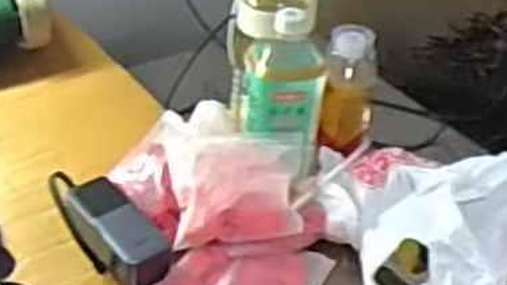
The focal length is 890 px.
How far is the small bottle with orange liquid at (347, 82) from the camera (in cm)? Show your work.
Opposite edges: (355, 25), (342, 155)
Real size ≈ 14.7 cm
Apparent size = √((355 - 342)² + (155 - 25)²) = 131 px
Depth = focal length × real size / apparent size = 890 × 14.7 / 131 = 99.9 cm
